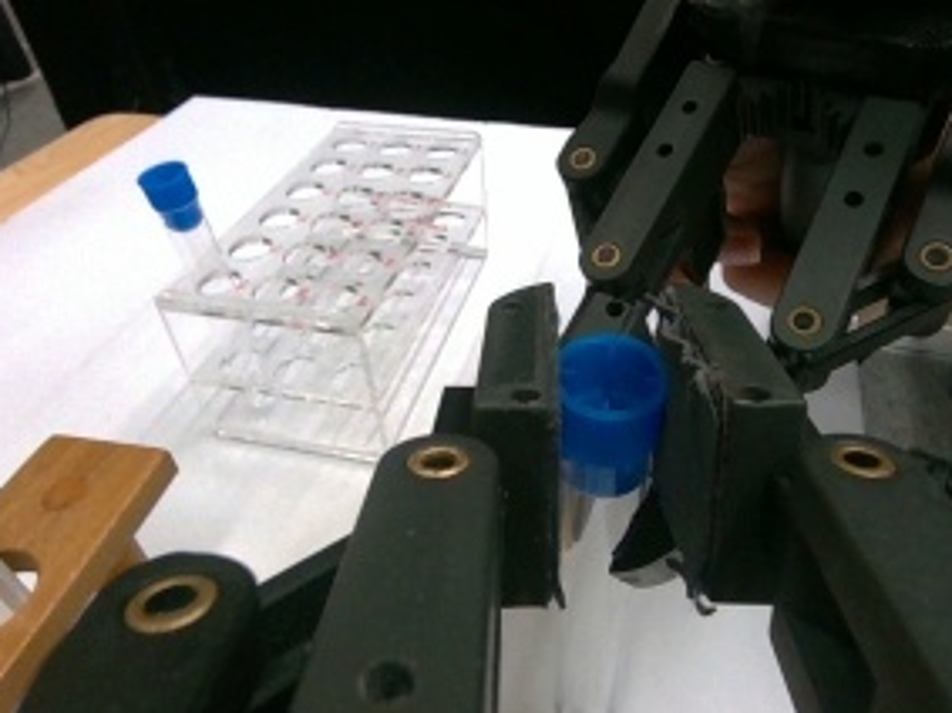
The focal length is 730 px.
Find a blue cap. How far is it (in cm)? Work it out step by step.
Pixel: (610, 364)
Opposite edges: (612, 334), (612, 496)
Apparent span = 496 - 334 = 162 px
Real span ~ 2.0 cm
Depth = focal length * real span / apparent span = 730 * 2.0 / 162 = 9.0 cm
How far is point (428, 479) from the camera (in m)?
0.067
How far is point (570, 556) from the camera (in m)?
0.100
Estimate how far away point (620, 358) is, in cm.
9.0
